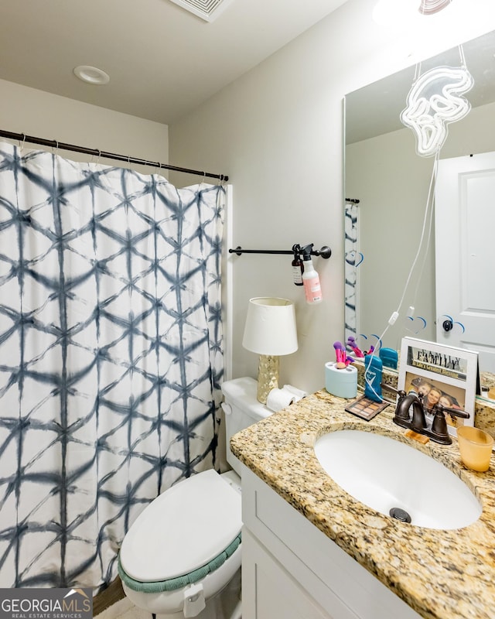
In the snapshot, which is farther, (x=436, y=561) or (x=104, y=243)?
(x=104, y=243)

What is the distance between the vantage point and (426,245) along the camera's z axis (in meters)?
0.99

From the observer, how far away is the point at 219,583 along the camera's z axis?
105 cm

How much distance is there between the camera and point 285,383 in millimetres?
1480

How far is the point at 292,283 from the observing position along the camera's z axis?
1.40m

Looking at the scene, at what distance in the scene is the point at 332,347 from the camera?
49.3 inches

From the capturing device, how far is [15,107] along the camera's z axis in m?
1.74

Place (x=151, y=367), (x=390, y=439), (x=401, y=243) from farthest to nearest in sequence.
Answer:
1. (x=151, y=367)
2. (x=401, y=243)
3. (x=390, y=439)

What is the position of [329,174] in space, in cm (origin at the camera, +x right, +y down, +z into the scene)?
(33, -54, 121)

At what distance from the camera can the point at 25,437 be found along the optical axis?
4.03 feet

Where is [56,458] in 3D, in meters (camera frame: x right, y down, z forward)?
(-0.83, 0.65, 1.31)

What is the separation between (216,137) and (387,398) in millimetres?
1690

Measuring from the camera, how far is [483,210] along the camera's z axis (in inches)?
33.8

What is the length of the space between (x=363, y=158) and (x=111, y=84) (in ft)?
5.06

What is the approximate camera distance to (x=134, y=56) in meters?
1.47

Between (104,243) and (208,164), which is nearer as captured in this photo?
(104,243)

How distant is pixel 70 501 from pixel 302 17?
2.28 meters

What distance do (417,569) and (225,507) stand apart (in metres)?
0.91

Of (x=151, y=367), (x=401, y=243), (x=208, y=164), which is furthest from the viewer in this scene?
(x=208, y=164)

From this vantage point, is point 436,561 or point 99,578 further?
point 99,578

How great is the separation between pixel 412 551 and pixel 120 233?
1.43 meters

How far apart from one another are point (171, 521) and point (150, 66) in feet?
6.97

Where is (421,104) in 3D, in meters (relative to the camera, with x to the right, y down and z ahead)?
(0.56, -0.65, 0.96)
